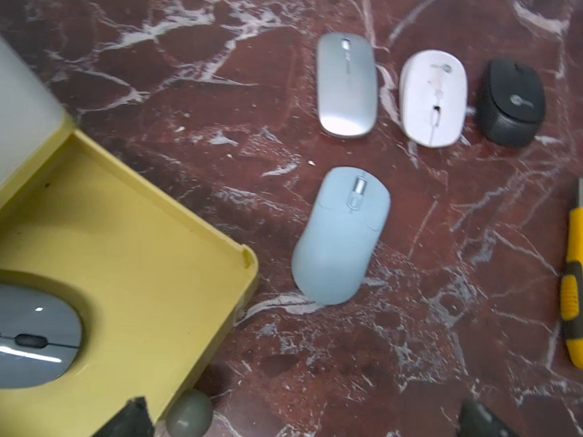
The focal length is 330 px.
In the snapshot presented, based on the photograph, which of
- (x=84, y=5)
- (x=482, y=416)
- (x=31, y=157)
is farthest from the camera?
(x=84, y=5)

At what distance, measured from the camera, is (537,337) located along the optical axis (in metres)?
0.26

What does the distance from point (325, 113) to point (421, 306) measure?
179mm

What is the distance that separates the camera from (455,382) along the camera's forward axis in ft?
0.82

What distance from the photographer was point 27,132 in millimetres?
205

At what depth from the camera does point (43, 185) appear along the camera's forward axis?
11.03 inches

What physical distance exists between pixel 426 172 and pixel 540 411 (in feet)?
0.67

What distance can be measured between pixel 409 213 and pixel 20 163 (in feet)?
0.94

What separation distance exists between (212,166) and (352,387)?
20.8 cm

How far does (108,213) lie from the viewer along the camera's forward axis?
0.912ft

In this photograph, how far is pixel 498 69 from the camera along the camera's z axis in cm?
32.4

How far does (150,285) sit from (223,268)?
5.7cm

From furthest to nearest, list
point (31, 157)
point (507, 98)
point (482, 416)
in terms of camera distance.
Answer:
point (507, 98)
point (31, 157)
point (482, 416)

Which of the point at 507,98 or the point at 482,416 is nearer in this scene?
the point at 482,416

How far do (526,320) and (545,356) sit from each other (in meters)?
0.03

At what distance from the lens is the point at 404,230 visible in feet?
0.95

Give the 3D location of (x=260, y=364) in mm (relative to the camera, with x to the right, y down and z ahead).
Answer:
(-23, 104, 248)

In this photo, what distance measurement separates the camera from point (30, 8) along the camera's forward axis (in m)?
0.35

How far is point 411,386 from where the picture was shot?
24.7 centimetres

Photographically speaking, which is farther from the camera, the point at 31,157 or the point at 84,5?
the point at 84,5

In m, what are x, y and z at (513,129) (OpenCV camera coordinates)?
(0.206, -0.076, 0.299)

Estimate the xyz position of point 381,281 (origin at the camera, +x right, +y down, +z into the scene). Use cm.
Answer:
(7.7, 4.9, 27.3)
